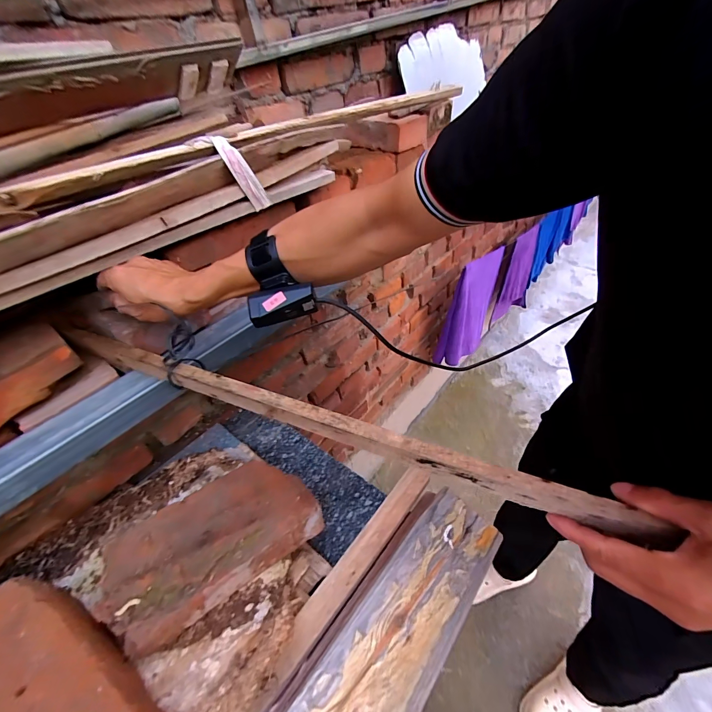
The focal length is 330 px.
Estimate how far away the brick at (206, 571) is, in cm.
37.6
